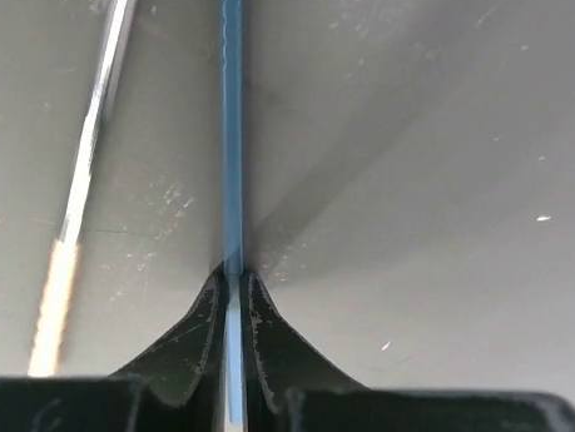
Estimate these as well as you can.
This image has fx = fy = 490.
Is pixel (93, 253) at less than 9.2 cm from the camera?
no
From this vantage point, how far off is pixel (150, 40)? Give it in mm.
approx. 93 mm
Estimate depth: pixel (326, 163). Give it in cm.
approx. 11.8 cm
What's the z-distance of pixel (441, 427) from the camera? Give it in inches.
approx. 1.3 in
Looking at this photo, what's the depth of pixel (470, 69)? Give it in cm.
approx. 10.3 cm
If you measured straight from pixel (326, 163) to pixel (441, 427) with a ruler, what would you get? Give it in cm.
approx. 8.9 cm
